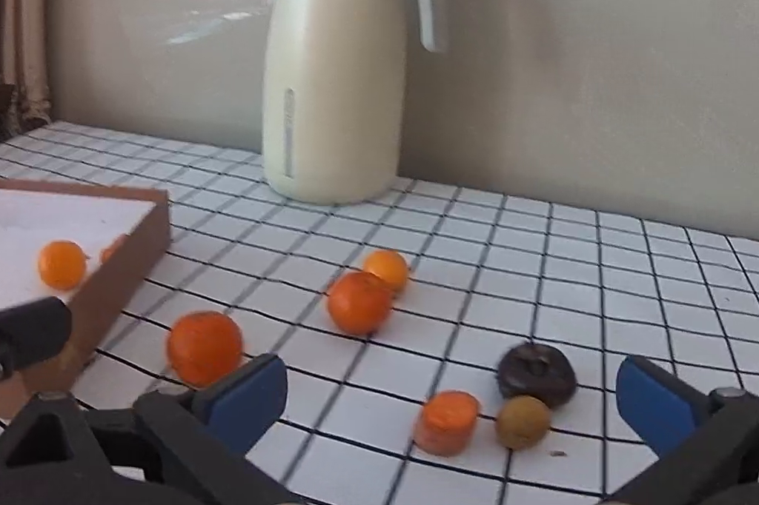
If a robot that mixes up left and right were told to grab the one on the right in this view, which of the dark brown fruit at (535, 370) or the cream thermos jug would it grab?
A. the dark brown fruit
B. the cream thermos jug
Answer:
B
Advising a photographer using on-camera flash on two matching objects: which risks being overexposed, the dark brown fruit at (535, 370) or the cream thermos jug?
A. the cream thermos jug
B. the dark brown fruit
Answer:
B
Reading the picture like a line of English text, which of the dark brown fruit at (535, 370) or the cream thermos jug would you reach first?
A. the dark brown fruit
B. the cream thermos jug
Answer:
B
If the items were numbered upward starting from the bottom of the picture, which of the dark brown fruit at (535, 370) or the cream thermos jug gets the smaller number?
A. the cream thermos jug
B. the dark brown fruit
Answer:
B
